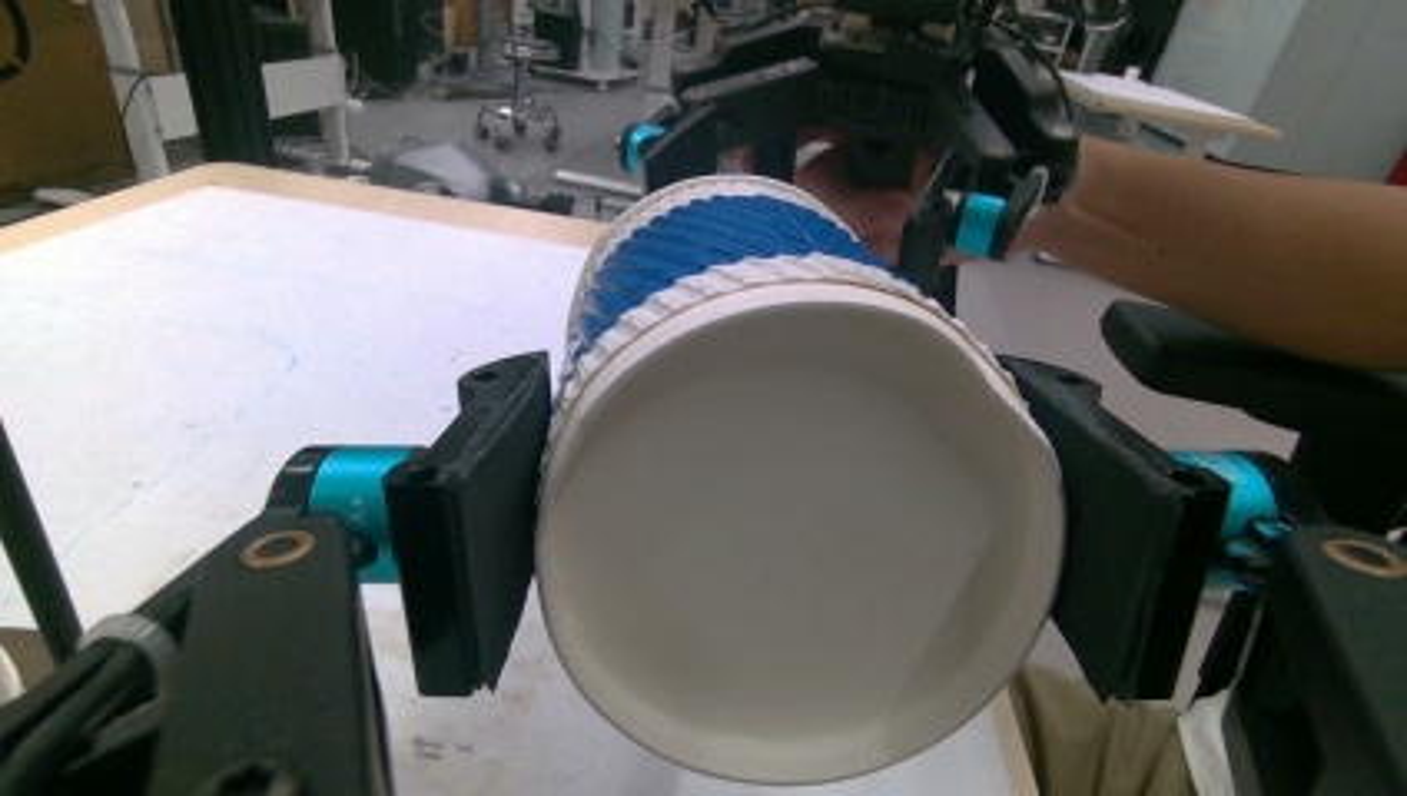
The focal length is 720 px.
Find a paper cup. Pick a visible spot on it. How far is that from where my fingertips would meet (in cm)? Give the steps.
Where the fingertips would meet: pixel (765, 444), depth ≈ 11.4 cm
Paper cup: pixel (804, 522), depth ≈ 8.0 cm
Forward = object depth - fingertip depth = 8.0 - 11.4 = -3.4 cm
Right of the fingertips ≈ 0.2 cm
Down from the fingertips ≈ 0.7 cm
Distance = √(forward² + right² + down²) = √((-3.4)² + 0.2² + 0.7²) = 3.5 cm
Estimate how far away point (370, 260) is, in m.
0.454
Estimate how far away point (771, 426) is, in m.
0.076
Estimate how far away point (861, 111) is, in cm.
23.4
